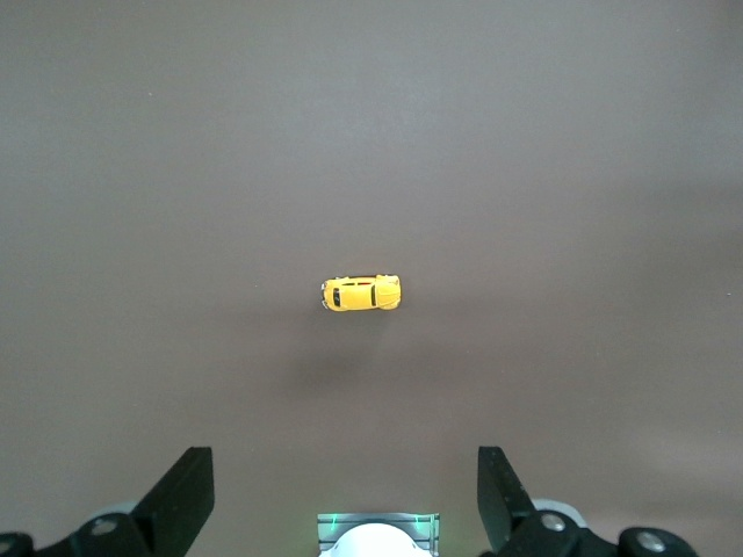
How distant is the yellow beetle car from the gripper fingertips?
445 millimetres
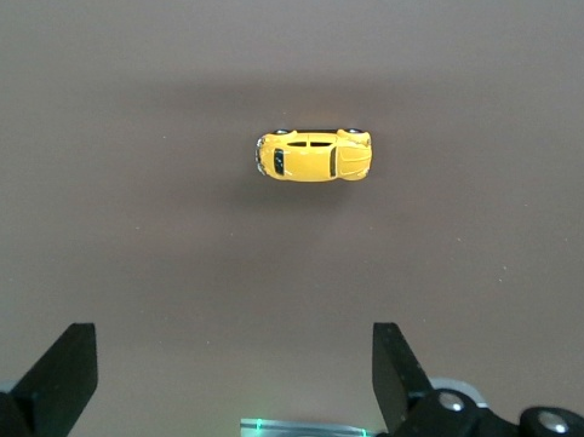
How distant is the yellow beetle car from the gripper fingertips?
275 millimetres
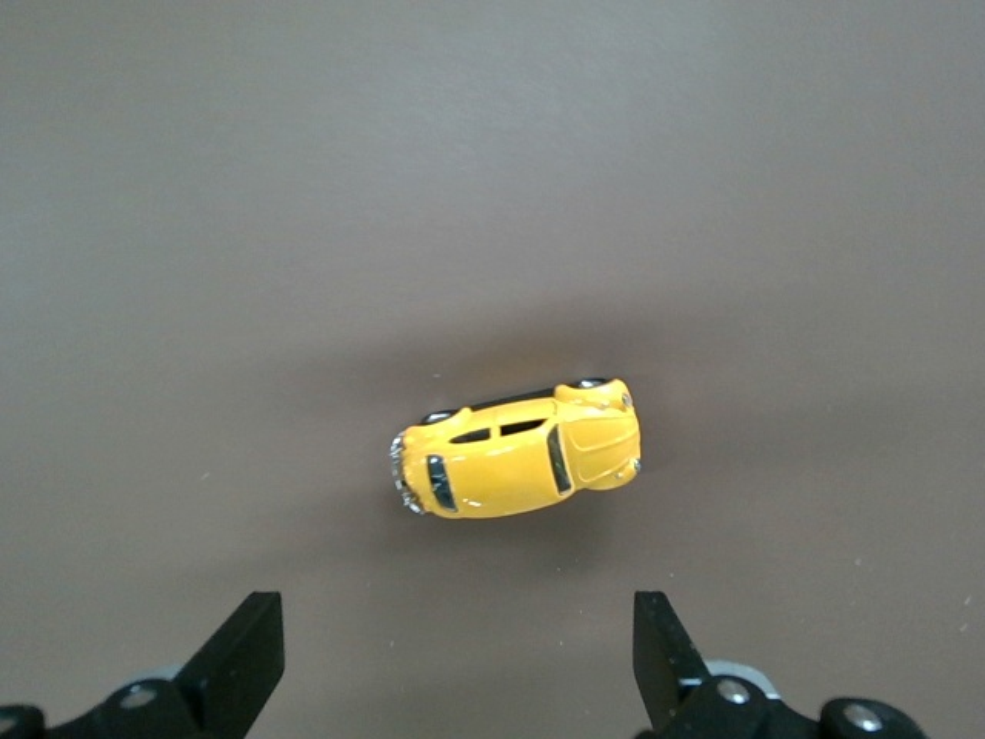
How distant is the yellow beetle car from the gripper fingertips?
81 millimetres
